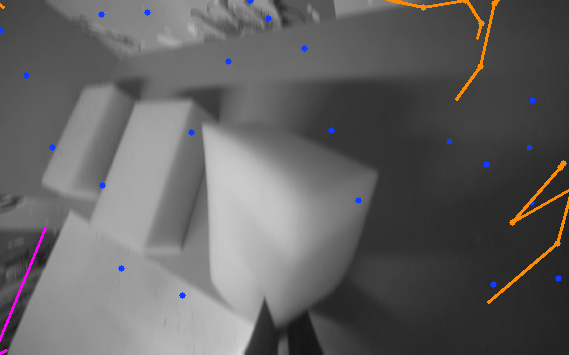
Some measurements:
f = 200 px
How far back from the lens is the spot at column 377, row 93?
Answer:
0.120 metres.
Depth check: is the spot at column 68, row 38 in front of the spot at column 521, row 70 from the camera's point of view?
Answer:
No.
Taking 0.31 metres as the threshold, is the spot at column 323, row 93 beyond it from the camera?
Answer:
No.
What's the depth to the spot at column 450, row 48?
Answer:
0.110 metres.
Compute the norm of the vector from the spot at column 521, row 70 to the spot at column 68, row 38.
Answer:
0.409 metres.
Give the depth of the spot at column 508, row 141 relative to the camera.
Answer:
0.090 metres.
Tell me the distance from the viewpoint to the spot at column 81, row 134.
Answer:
0.207 metres.
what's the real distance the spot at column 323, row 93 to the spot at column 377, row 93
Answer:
0.033 metres.
